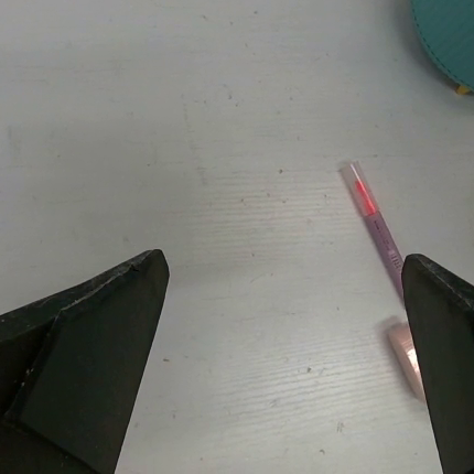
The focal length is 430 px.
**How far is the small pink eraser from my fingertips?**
0.175 m

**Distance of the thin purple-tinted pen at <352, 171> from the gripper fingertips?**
0.173 m

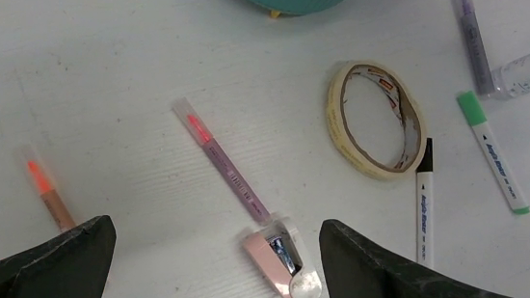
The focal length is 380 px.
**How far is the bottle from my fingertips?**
0.327 m

